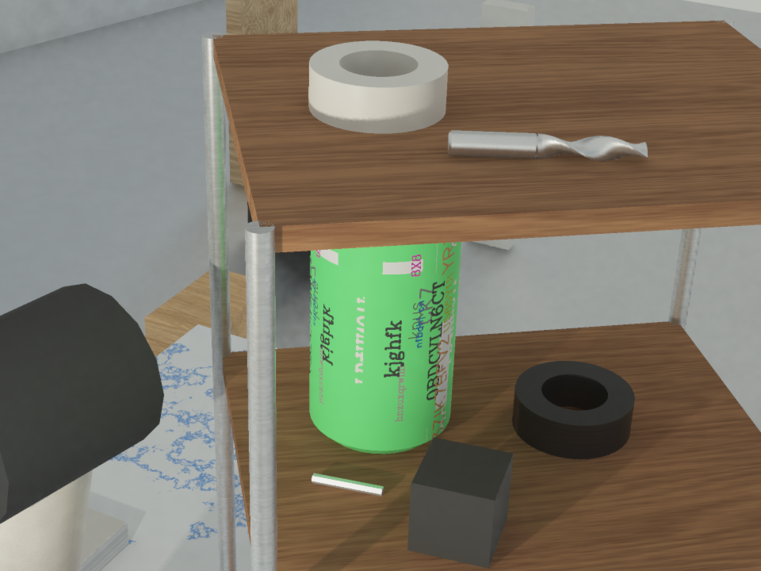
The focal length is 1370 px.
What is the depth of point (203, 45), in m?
0.64
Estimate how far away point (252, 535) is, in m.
0.52
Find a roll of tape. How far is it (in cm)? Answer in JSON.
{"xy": [572, 426], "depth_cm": 63.6}
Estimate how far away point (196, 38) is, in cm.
433.2
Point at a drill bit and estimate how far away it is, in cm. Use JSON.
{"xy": [538, 146], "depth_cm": 51.6}
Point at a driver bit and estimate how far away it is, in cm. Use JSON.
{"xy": [347, 484], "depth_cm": 61.6}
